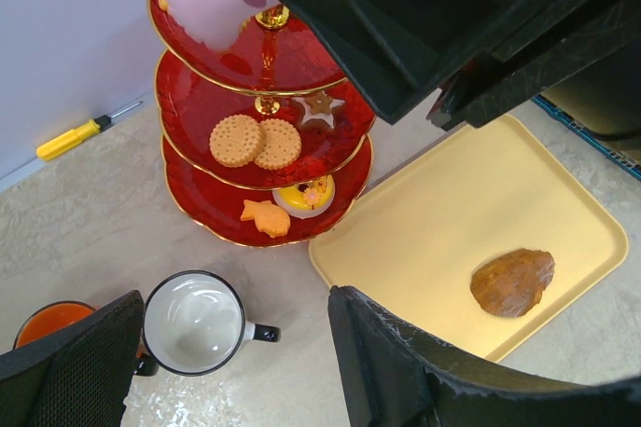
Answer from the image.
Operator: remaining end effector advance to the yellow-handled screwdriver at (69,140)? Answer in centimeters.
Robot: ~33.3 centimeters
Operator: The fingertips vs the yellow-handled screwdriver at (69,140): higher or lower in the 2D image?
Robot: lower
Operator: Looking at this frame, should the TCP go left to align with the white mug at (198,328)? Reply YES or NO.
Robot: YES
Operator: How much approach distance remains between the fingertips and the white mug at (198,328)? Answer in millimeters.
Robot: ~117 millimeters
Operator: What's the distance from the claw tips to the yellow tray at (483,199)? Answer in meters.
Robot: ~0.414 meters
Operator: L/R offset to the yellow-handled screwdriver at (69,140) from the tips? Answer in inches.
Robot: left: 9.2 inches
